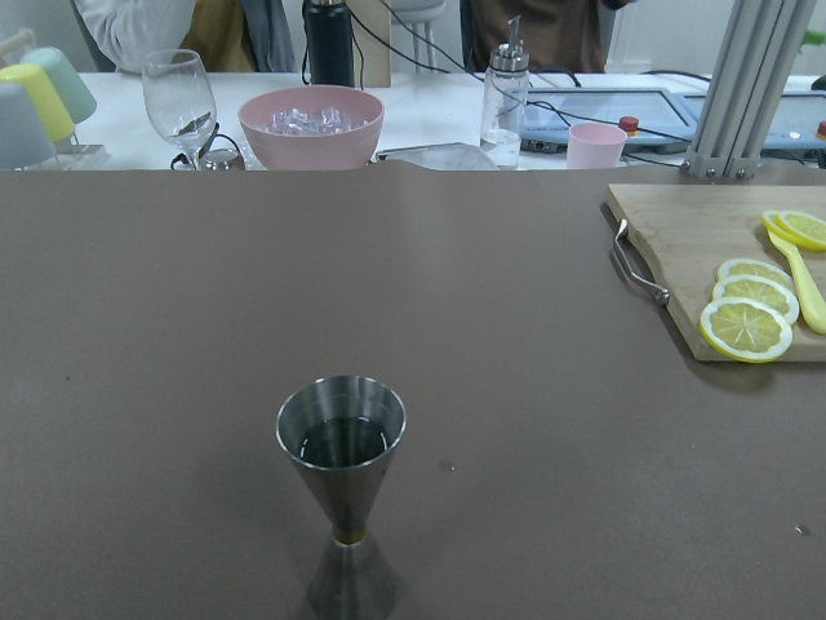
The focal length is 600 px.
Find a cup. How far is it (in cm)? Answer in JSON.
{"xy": [595, 142], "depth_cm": 82.4}
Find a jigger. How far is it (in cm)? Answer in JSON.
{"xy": [340, 429], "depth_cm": 24.1}
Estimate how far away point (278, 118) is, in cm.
84.4
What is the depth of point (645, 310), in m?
0.457
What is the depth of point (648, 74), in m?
1.236
